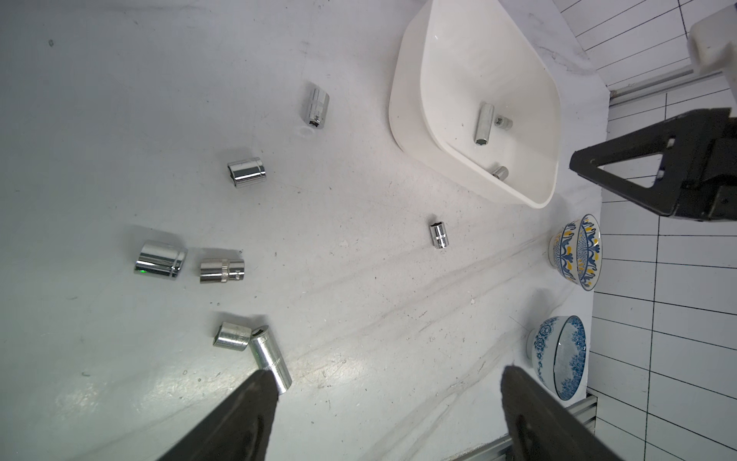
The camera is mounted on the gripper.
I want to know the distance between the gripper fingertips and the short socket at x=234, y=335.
13.2 cm
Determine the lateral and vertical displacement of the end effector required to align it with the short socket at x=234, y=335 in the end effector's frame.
left 10.0 cm, then down 5.5 cm
